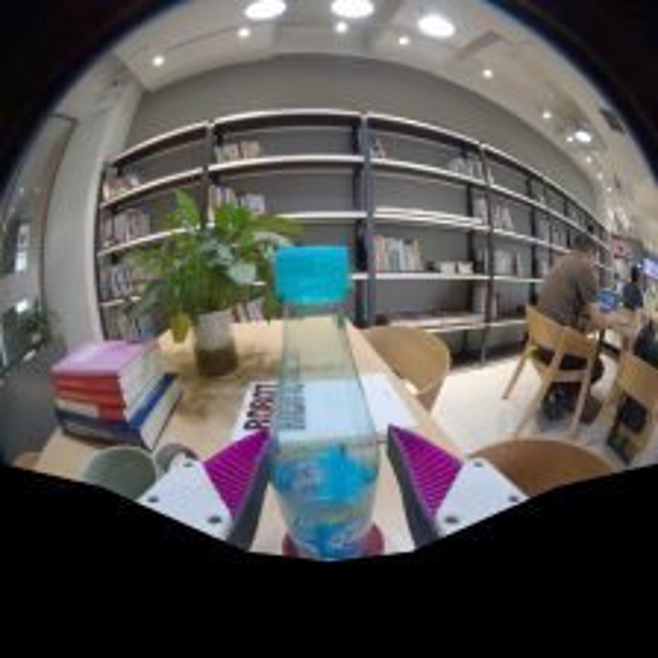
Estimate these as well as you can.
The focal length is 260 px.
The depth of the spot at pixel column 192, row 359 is 0.57 meters.
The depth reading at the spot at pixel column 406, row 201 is 1.81 meters.
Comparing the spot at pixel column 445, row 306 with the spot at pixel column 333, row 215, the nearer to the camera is the spot at pixel column 333, row 215.
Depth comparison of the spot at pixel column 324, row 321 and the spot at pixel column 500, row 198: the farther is the spot at pixel column 500, row 198.
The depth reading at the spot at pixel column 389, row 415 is 0.33 meters.
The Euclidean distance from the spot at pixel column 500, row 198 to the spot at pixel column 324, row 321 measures 2.82 meters.
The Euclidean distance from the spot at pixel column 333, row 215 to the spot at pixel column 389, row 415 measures 1.45 meters.
